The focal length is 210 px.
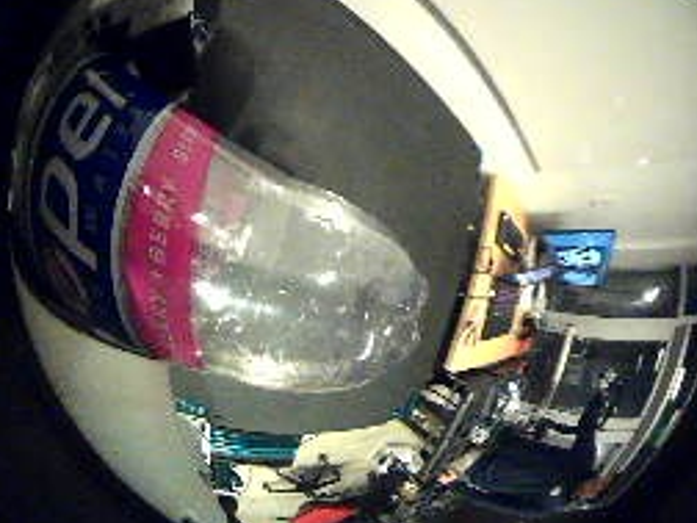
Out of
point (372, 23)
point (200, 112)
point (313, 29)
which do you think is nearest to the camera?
point (200, 112)

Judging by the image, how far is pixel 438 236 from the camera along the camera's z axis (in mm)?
455

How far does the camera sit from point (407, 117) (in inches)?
14.58

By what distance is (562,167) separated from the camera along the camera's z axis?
41.7cm

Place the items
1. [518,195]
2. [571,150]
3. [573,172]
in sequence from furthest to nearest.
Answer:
[518,195]
[573,172]
[571,150]

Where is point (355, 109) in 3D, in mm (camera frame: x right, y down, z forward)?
(4, -275, 319)

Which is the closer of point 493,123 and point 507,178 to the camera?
point 493,123

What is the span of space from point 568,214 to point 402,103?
917 millimetres

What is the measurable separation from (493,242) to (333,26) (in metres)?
0.769

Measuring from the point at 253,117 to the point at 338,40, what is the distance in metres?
0.256

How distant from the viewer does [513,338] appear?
0.791 meters

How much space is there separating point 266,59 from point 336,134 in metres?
0.185

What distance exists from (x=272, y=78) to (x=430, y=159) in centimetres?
36.7

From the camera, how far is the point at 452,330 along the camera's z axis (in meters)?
0.976

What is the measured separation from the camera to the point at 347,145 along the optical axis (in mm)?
327

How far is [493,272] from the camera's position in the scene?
0.625 meters

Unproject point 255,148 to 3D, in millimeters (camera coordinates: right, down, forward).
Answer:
(-144, -157, 269)

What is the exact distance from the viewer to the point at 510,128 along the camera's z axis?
0.400m

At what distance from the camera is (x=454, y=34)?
9.20 inches

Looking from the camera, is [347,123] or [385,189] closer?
[347,123]

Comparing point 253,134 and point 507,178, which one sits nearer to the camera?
point 253,134

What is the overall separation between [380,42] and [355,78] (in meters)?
0.155

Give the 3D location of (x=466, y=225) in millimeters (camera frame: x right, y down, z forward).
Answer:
(313, -85, 502)
